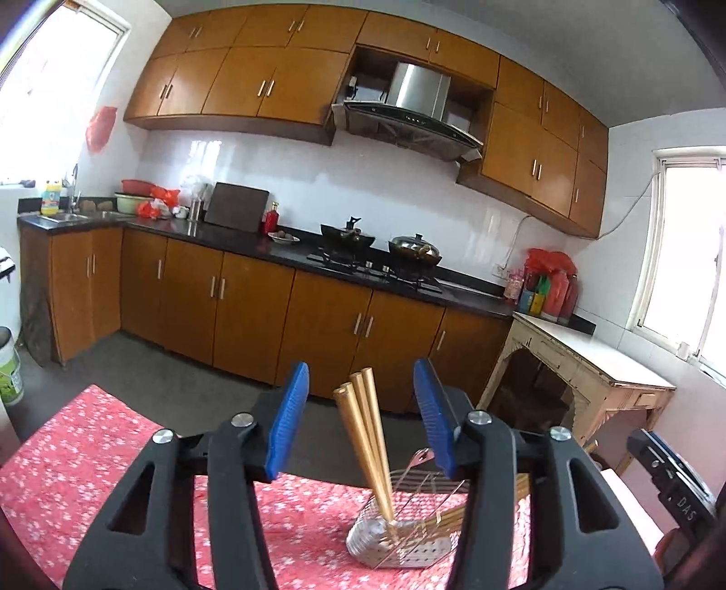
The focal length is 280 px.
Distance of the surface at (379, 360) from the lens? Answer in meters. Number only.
1.387

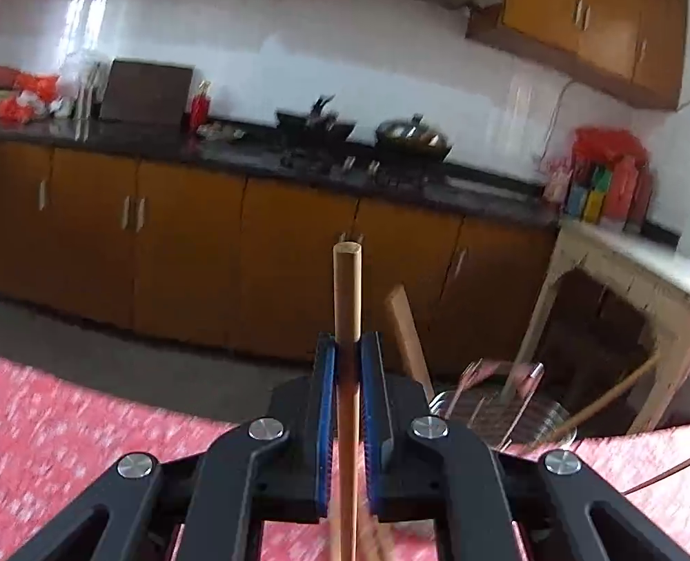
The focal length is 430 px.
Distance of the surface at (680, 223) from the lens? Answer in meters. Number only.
1.536

